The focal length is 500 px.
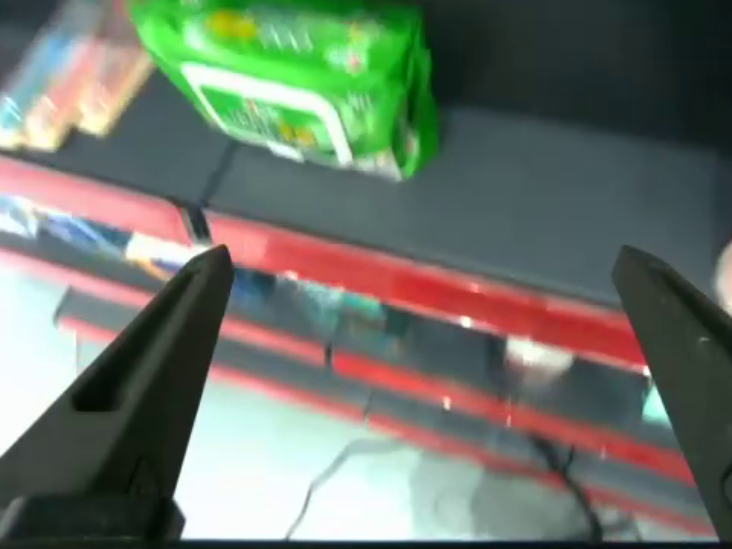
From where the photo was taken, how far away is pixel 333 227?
1.184ft

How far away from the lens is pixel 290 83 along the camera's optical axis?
1.005 ft

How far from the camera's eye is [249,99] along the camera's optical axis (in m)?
0.34

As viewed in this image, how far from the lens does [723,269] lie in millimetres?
297

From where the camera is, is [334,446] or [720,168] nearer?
[720,168]

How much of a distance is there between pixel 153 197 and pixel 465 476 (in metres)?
0.92

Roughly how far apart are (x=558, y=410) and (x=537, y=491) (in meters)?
0.47

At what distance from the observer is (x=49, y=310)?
1.40 metres

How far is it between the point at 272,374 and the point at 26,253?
502mm

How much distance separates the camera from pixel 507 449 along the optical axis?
0.97m

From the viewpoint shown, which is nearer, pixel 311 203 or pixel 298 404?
pixel 311 203

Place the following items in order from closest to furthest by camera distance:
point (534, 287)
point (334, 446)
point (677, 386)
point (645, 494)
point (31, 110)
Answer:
1. point (677, 386)
2. point (534, 287)
3. point (31, 110)
4. point (645, 494)
5. point (334, 446)

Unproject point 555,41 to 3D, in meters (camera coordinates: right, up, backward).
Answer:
(0.151, 0.185, -0.394)

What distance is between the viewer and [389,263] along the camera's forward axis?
13.59 inches

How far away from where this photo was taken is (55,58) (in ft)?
1.53

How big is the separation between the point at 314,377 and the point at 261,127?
0.79 m

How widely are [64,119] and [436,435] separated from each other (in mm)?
827

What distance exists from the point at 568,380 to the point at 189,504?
912 millimetres

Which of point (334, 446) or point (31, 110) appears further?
point (334, 446)

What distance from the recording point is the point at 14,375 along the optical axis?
4.388 ft

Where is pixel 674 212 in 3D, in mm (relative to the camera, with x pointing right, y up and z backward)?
(205, 41, -323)

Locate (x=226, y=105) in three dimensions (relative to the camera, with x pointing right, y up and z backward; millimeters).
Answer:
(-96, 116, -354)

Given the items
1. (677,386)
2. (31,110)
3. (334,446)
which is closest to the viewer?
(677,386)
